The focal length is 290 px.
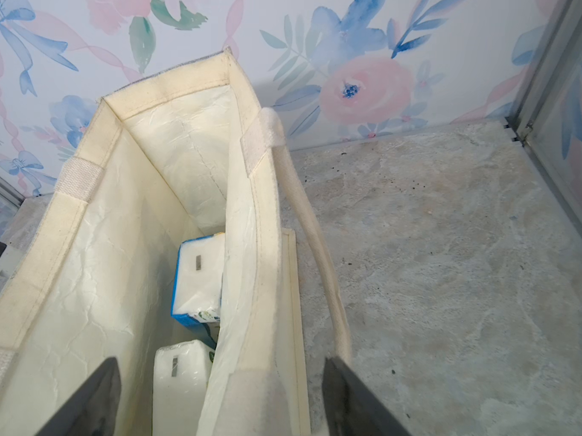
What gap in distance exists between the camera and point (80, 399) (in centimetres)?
6.5

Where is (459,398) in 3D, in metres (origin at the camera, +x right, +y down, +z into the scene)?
(0.167, 0.174, 0.348)

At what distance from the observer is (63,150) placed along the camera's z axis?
59.3cm

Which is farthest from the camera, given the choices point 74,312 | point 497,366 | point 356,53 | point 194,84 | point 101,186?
point 356,53

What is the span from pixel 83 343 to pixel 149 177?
0.174 m

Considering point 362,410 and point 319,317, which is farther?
point 319,317

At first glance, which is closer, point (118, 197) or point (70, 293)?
point (70, 293)

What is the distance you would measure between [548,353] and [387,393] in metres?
0.162

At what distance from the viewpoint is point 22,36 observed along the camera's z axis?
41.2cm

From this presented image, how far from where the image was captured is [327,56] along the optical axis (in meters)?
0.479

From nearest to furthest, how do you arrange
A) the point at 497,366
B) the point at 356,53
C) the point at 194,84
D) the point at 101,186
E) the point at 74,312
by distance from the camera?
1. the point at 74,312
2. the point at 101,186
3. the point at 194,84
4. the point at 497,366
5. the point at 356,53

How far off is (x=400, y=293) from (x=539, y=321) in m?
0.130

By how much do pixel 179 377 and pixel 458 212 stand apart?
420mm

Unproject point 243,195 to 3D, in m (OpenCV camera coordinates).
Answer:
(-0.039, -0.016, 0.219)

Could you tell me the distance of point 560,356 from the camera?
36.2 centimetres

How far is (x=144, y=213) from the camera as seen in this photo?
11.41 inches

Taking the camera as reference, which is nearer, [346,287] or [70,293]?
[70,293]

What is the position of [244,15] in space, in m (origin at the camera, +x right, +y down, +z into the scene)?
(-0.073, -0.287, 0.424)

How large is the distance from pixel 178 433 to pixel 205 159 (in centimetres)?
26.0

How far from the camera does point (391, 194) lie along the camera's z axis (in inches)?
19.72

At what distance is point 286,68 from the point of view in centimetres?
48.7

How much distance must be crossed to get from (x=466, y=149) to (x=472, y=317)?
0.259 metres

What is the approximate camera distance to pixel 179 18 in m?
0.417
